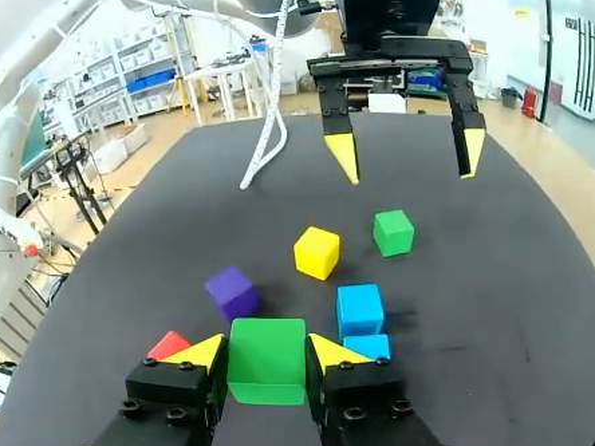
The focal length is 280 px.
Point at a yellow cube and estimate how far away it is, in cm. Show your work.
Position in the image: (316, 248)
Edge pixels: (309, 274), (323, 231)
Size in pixels = √((323 − 309)² + (274 − 231)²) = 45 px
Physical size ≈ 4.0 cm
Distance from the camera = focal length × physical size / size in pixels = 280 × 4.0 / 45 = 24.9 cm
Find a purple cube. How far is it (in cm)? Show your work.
Position in the image: (231, 288)
Edge pixels: (217, 305), (250, 285)
Size in pixels = √((250 − 217)² + (305 − 285)²) = 39 px
Physical size ≈ 3.0 cm
Distance from the camera = focal length × physical size / size in pixels = 280 × 3.0 / 39 = 21.5 cm
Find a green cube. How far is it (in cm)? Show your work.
Position in the image: (391, 231)
Edge pixels: (393, 210), (393, 255)
Size in pixels = 255 − 210 = 45 px
Physical size ≈ 4.2 cm
Distance from the camera = focal length × physical size / size in pixels = 280 × 4.2 / 45 = 26.1 cm
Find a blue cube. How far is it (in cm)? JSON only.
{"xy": [358, 306], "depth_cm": 18.8}
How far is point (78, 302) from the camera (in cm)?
26.0
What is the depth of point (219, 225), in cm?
32.7
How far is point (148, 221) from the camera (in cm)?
35.7
